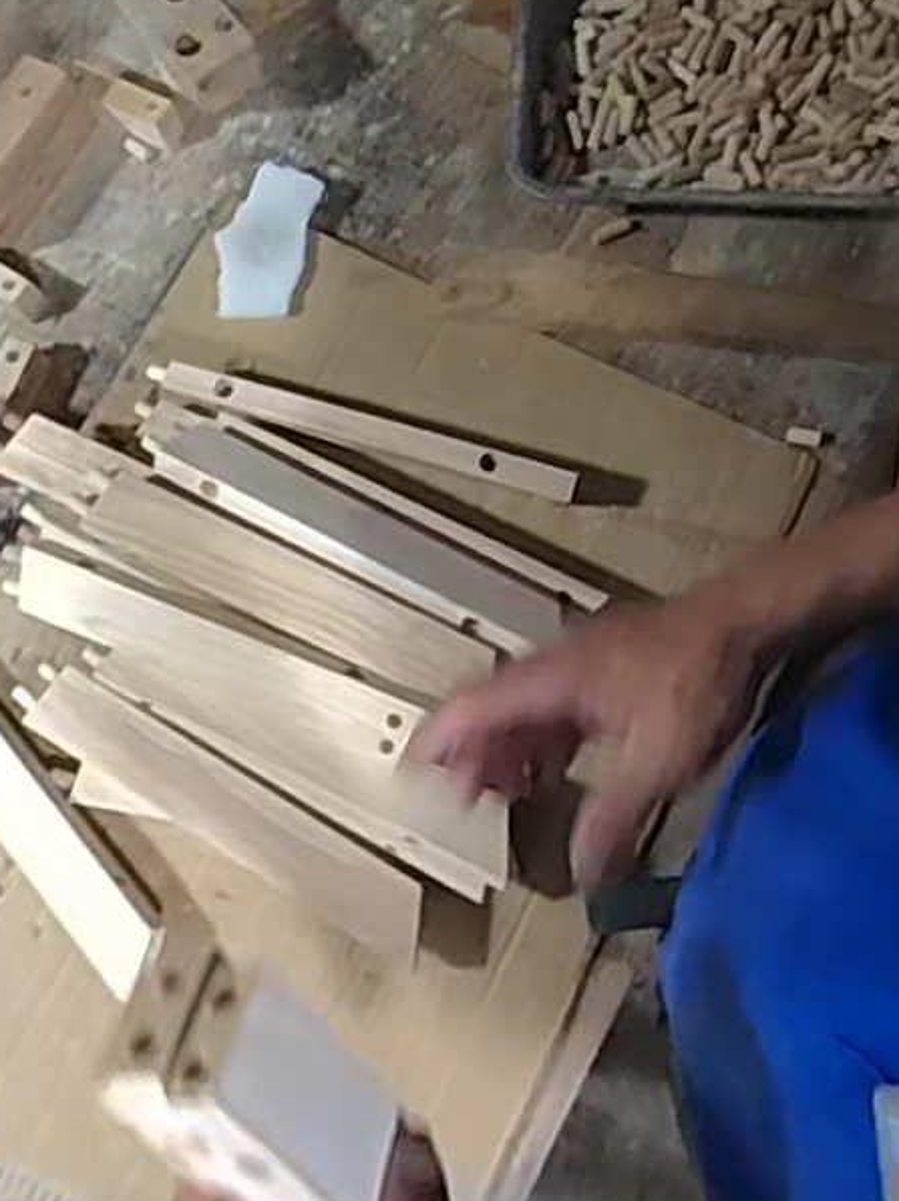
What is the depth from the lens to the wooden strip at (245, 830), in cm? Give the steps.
Opposite edges: (32, 700), (417, 943)
True size parallel to the image plane ≈ 28.3 cm
Apparent size = sqrt((417 - 32)^2 + (943 - 700)^2) = 455 px
Focal length ≈ 1230 px
Distance = focal length * true size / apparent size = 1230 * 28.3 / 455 = 76.5 cm
